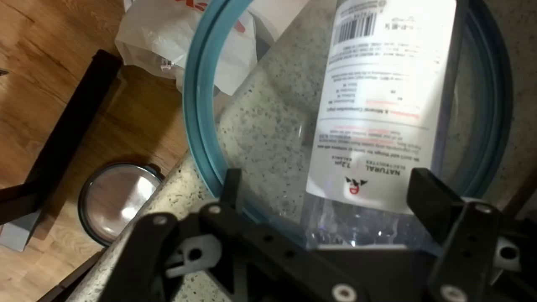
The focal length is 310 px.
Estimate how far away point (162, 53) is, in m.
0.778
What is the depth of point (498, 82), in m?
0.241
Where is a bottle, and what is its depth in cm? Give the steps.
Position in the image: (381, 128)
Edges: (318, 113), (445, 133)
Size in the image = √((445 - 318)² + (133 - 113)²) = 129 px
Real size ≈ 7.6 cm
Distance = focal length × real size / size in the image = 310 × 7.6 / 129 = 18.3 cm
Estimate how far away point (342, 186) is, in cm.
18.1
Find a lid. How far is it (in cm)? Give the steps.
Position in the image: (120, 187)
Edges: (85, 230), (137, 165)
Size in the image = √((137 - 85)² + (230 - 165)²) = 83 px
Real size ≈ 27.7 cm
Distance = focal length × real size / size in the image = 310 × 27.7 / 83 = 103.5 cm
